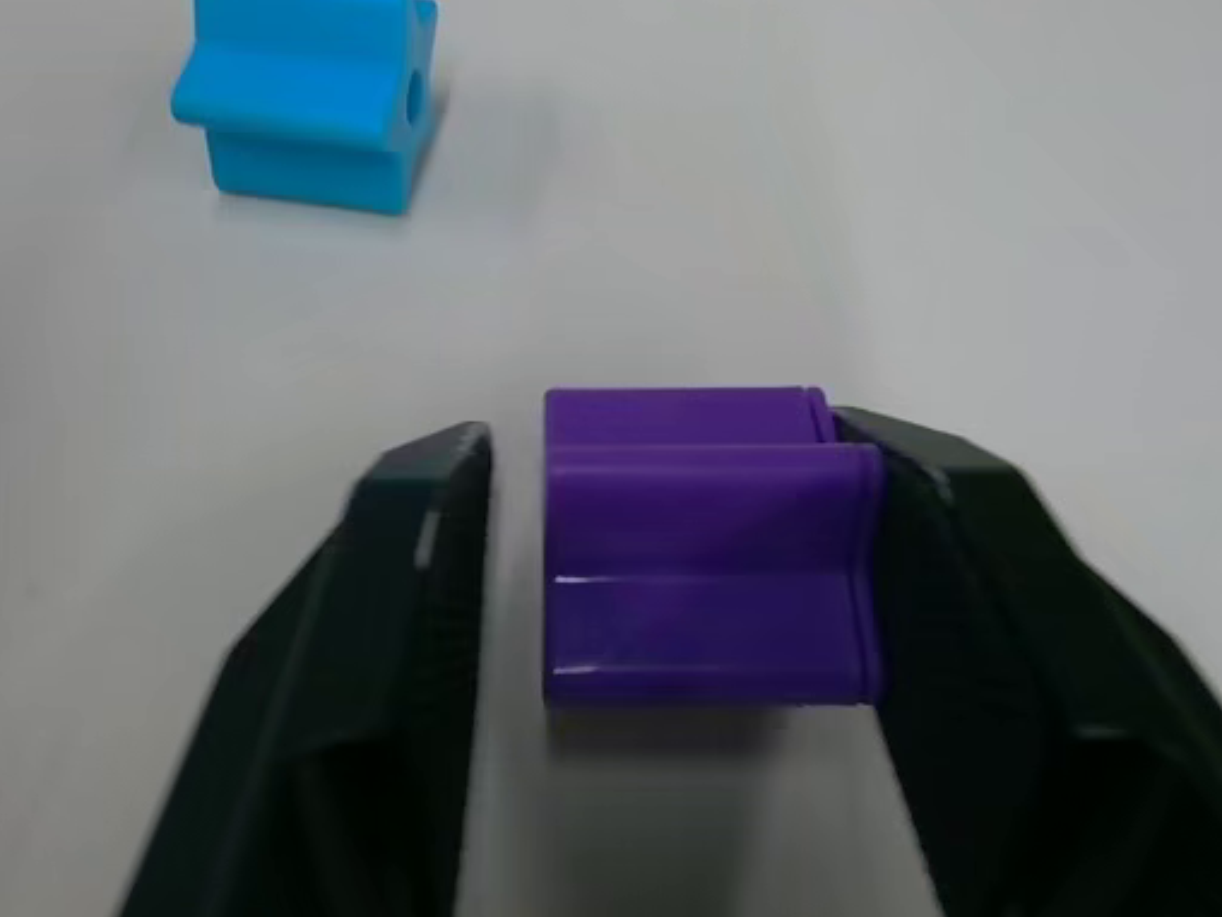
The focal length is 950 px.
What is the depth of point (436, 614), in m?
0.072
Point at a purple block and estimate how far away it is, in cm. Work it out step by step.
Location: (706, 513)
Edge pixels: (547, 546), (869, 546)
Apparent span = 869 - 547 = 322 px
Actual span ~ 2.9 cm
Distance = focal length * actual span / apparent span = 950 * 2.9 / 322 = 8.6 cm
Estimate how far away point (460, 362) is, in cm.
12.5
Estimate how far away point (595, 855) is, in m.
0.089
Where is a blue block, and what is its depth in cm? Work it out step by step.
Location: (301, 83)
Edge pixels: (186, 69), (430, 106)
Apparent span = sqrt((430 - 186)**2 + (106 - 69)**2) = 247 px
Actual span ~ 3.5 cm
Distance = focal length * actual span / apparent span = 950 * 3.5 / 247 = 13.5 cm
